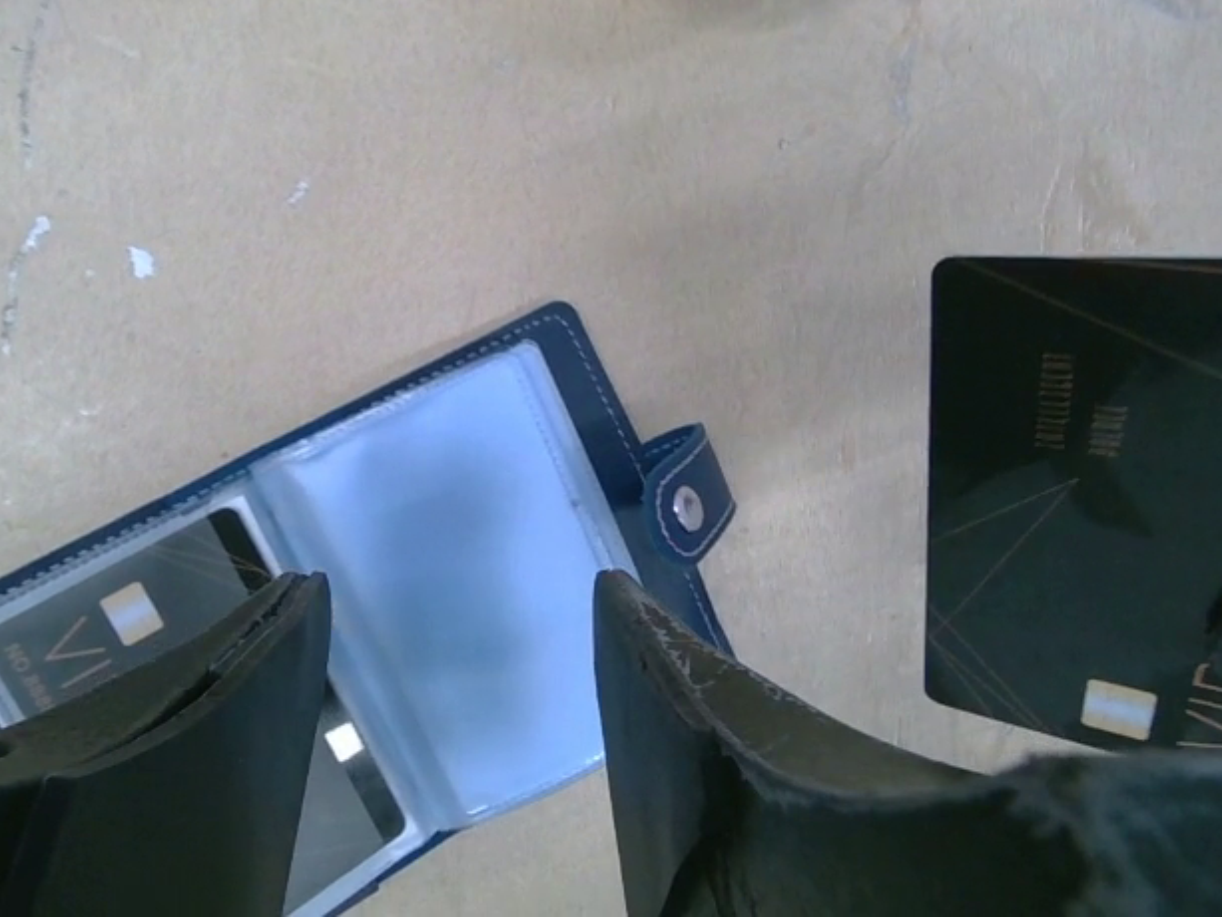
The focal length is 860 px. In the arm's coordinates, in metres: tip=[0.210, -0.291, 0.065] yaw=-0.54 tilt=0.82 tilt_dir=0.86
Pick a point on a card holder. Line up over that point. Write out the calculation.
Card holder: pixel (469, 489)
Spot straight below the gripper: (434, 554)
Offset right in the picture ≈ 0.007 m
Offset up in the picture ≈ 0.015 m
Picture right, in the arm's axes = (cos(yaw), sin(yaw)) = (cos(-0.54), sin(-0.54)) = (0.858, -0.514)
Picture up, in the arm's axes = (-sin(yaw), cos(yaw)) = (0.514, 0.858)
Move = offset right × picture right + offset up × picture up = 0.007 × (0.858, -0.514) + 0.015 × (0.514, 0.858) = (0.014, 0.009) m
New position = tip + move = (0.210, -0.291) + (0.014, 0.009) = (0.224, -0.282) m
Length of the move = √(0.014² + 0.009²) = 0.017 m
Already lined up (within 0.02 m)? 0.017 < 0.02, so yes
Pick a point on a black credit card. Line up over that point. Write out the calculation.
Black credit card: pixel (1133, 377)
Spot straight below the gripper: (434, 554)
Offset right in the picture ≈ 0.083 m
Offset up in the picture ≈ 0.035 m
Picture right, in the arm's axes = (cos(yaw), sin(yaw)) = (cos(-0.54), sin(-0.54)) = (0.858, -0.514)
Picture up, in the arm's axes = (-sin(yaw), cos(yaw)) = (0.514, 0.858)
Move = offset right × picture right + offset up × picture up = 0.083 × (0.858, -0.514) + 0.035 × (0.514, 0.858) = (0.089, -0.013) m
New position = tip + move = (0.210, -0.291) + (0.089, -0.013) = (0.299, -0.304) m
Length of the move = √(0.089² + (-0.013)²) = 0.090 m
Already lined up (within 0.02 m)? 0.090 ≥ 0.02, so no
